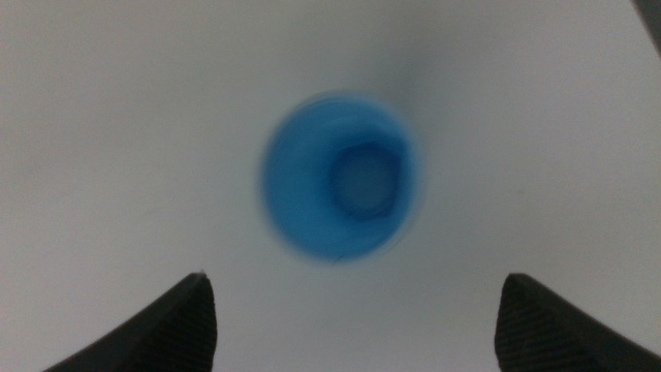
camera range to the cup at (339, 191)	255 millimetres
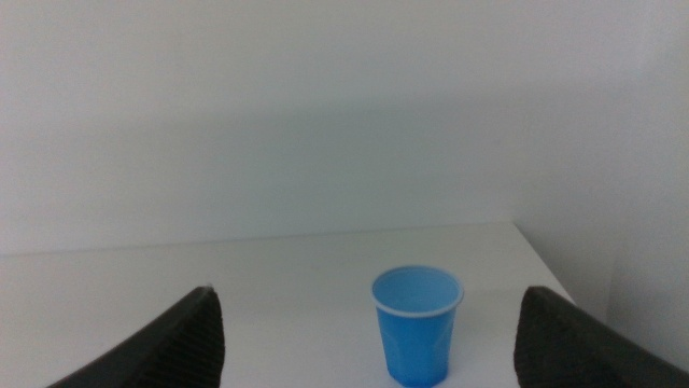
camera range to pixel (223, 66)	590 millimetres
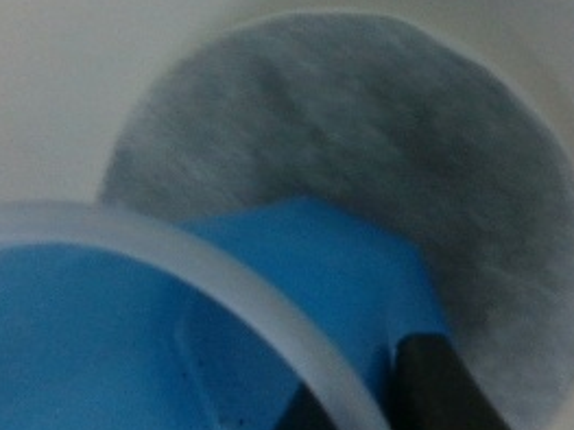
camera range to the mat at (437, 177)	159 millimetres
